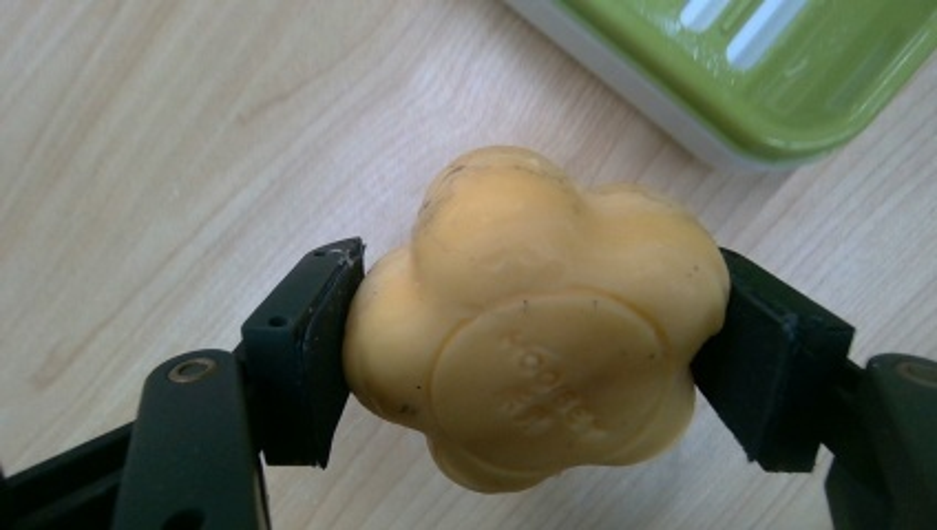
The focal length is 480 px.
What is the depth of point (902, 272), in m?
0.150
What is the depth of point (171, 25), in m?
0.152
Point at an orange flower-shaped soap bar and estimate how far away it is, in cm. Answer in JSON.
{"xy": [535, 319], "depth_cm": 6.0}
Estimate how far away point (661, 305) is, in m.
0.061
